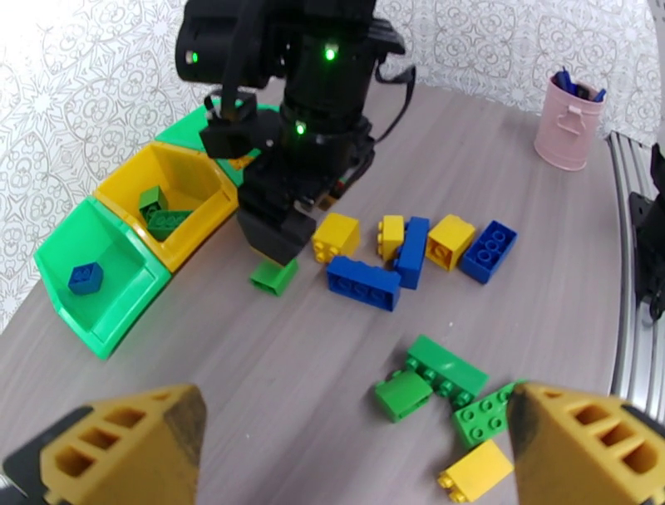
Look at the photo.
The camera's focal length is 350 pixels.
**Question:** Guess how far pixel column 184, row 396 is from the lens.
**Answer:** 0.080 m

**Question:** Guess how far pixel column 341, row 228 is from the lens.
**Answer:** 0.336 m

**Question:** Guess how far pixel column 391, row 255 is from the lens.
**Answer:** 0.336 m

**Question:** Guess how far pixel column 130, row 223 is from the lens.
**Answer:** 0.298 m

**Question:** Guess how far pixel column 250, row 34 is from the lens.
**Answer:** 0.164 m

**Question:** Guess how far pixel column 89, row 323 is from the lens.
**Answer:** 0.294 m

